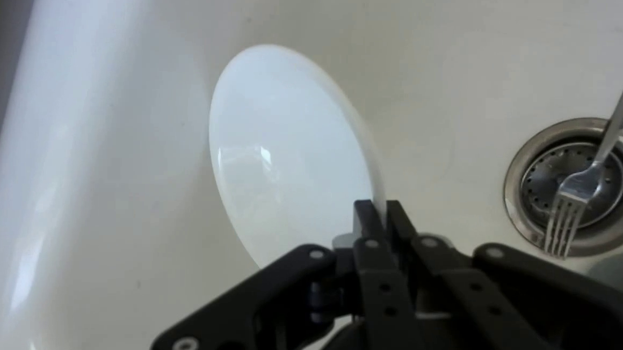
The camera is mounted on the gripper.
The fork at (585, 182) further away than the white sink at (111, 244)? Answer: no
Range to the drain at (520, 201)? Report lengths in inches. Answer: about 12.7 in
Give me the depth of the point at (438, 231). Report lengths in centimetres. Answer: about 33.4 cm
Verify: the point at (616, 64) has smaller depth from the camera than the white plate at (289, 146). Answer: no
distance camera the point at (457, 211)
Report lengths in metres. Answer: about 0.329 m
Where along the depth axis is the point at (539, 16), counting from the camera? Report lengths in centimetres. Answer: about 29.9 cm
